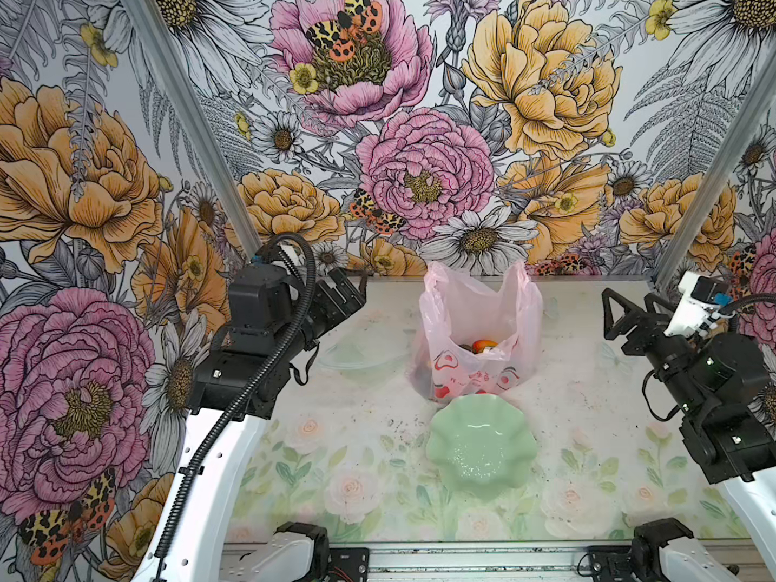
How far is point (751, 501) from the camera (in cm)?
45.2
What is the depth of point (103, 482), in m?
0.67
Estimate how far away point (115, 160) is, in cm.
70.3
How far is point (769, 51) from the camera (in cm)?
82.7
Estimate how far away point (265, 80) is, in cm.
86.4
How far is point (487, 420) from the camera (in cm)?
92.9
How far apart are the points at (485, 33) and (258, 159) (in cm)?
59.3
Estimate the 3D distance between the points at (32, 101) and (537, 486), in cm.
103.4
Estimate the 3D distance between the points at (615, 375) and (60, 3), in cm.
123.9
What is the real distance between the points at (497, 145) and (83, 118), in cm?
76.7
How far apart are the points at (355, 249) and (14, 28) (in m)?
0.75
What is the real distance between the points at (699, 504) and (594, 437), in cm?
23.1
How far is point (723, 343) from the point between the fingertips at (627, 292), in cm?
19.5
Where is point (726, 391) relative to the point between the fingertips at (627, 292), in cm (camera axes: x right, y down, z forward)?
3.5, 12.5, -18.4
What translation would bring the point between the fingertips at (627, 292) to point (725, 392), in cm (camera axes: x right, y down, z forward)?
3.4, 12.6, -18.4
